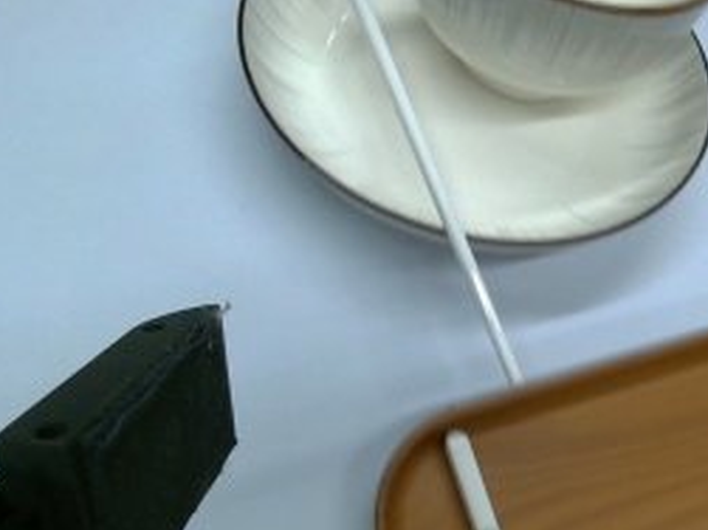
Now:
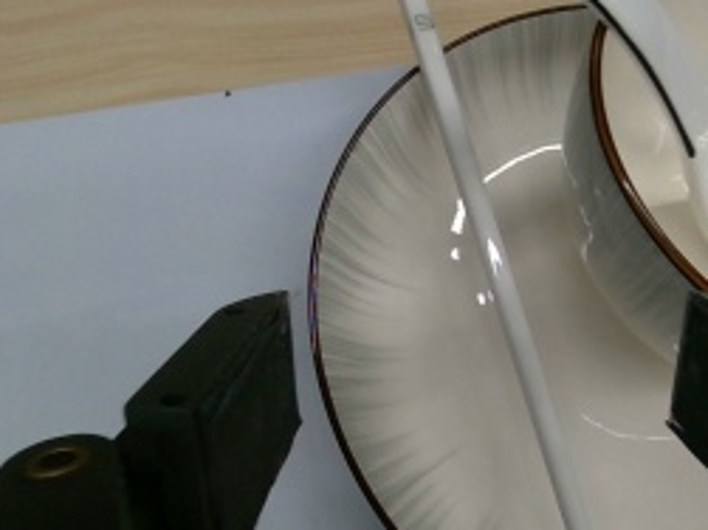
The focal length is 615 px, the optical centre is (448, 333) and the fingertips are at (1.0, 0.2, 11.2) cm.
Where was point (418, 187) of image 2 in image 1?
[317, 0]
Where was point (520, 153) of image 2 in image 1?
out of view
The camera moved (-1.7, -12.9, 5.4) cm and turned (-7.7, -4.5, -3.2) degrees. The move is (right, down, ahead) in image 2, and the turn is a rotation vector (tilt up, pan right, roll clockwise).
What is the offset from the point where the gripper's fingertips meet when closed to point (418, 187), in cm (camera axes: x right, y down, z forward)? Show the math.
Same point in image 1: (317, 0)
Lens distortion: small
With the camera's turn undone = (317, 0) rotated by (7.7, 4.5, 3.2) degrees = (380, -117)
Shift in y = -117 − 187 = -304 px
Pixels from centre = -117 − 333 = -450 px
Depth = (focal length × move down − pixels from centre × move ahead) ÷ shift = (615 × (-12.9) − (-450) × 5.4) ÷ (-304) = (-7933.5 − (-2430)) ÷ (-304) = -5503.5 ÷ (-304) = 18.1 cm
Right of the camera = (x − centre x) × depth ÷ focal length = (418 − 448) × 18.1 ÷ 615 = -0.9 cm
Down from the camera = (y − centre y) × depth ÷ focal length = (187 − 333) × 18.1 ÷ 615 = -4.3 cm
Offset = (right, down, depth) − fingertips = (-0.9, -4.3, 18.1) − (1.0, 0.2, 11.2) = (-1.9, -4.5, 6.9) cm
Is that point where the fingertips would close? no
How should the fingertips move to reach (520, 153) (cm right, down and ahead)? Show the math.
Same point in image 1: out of view, so can't triangulate
Estimated depth ≈ 18.5 cm
Right of the camera = (x − centre x) × depth ÷ focal length = (520 − 448) × 18.5 ÷ 615 = 2.2 cm
Down from the camera = (y − centre y) × depth ÷ focal length = (153 − 333) × 18.5 ÷ 615 = -5.4 cm
Offset = (right, down, depth) − fingertips = (2.2, -5.4, 18.5) − (1.0, 0.2, 11.2) = (1.2, -5.6, 7.3) cm
Is that point where the fingertips would close? no
